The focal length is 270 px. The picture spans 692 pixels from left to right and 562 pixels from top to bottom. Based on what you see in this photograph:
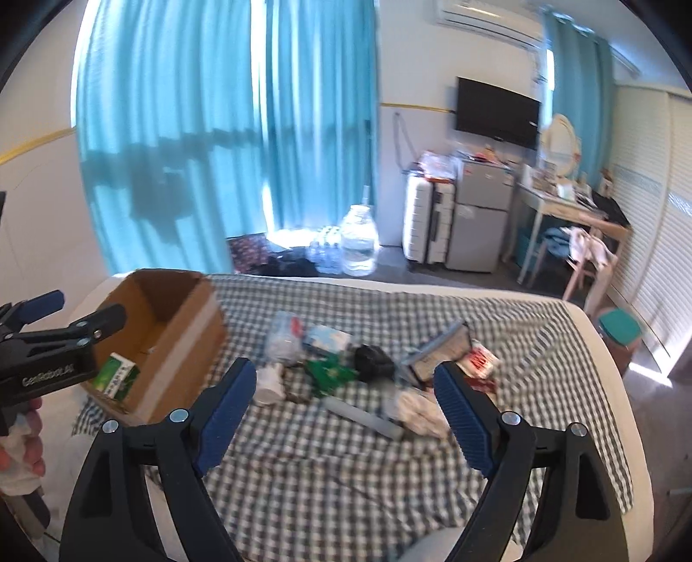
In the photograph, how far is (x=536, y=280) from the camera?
1.666 meters

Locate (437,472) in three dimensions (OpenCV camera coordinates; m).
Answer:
(0.124, 0.249, 0.285)

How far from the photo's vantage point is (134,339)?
436 mm

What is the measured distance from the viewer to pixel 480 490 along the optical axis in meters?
0.249

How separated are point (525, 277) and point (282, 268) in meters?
1.779

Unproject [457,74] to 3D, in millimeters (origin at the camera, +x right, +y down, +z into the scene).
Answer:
(806, -1549, 1325)

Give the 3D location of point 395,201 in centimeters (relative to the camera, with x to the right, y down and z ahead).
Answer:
(38.7, -68.9, 198.4)

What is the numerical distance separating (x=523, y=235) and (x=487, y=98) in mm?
1090

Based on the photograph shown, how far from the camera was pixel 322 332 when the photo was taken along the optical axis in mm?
479

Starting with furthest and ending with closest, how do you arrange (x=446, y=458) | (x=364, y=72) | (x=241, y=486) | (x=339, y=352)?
1. (x=364, y=72)
2. (x=339, y=352)
3. (x=446, y=458)
4. (x=241, y=486)

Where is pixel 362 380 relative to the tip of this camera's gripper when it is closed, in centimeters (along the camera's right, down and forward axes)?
(2.5, 11.1, 28.7)

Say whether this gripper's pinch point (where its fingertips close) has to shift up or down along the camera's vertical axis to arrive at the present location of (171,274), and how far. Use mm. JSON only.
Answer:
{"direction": "up", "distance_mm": 64}

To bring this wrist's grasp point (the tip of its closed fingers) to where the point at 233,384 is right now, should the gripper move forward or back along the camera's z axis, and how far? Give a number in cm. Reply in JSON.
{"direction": "back", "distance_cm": 4.2}

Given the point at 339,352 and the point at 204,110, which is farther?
the point at 204,110

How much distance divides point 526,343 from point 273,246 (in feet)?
5.974

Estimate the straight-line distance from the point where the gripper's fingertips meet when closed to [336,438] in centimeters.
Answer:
27.4

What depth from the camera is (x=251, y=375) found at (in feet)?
0.338

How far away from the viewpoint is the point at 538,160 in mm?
1491

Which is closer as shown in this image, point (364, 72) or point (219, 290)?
point (219, 290)

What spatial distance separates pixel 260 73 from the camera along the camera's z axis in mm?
1471

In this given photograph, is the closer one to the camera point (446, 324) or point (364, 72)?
point (446, 324)

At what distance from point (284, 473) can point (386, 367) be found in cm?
22.5

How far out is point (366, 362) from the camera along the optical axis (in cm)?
41.7

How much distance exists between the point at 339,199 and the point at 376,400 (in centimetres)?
194.0

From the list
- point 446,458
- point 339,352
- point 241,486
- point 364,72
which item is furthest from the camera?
point 364,72

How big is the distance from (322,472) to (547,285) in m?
2.077

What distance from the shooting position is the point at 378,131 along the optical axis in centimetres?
170.5
